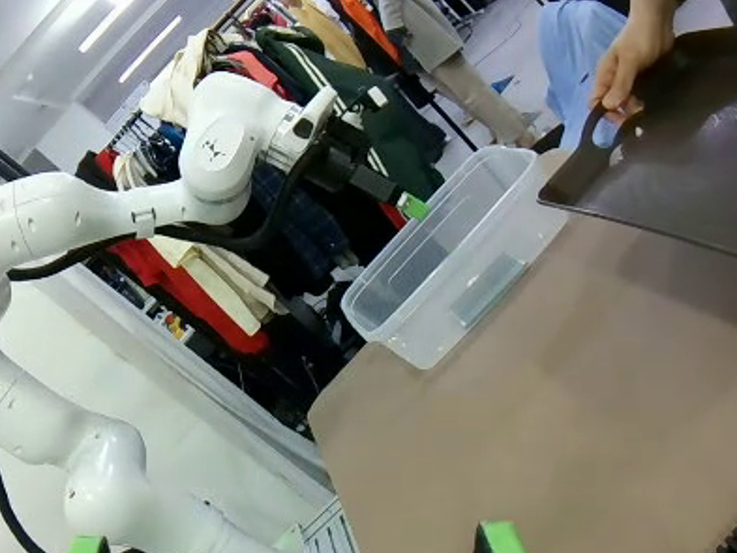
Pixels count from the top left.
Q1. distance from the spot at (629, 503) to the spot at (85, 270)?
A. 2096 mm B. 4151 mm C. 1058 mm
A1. A.

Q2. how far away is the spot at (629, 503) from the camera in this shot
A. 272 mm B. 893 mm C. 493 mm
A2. C.

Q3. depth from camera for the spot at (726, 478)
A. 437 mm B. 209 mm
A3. A.

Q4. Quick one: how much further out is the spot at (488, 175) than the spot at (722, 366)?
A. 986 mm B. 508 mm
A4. B.

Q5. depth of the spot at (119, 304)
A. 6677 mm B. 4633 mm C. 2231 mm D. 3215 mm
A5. C.

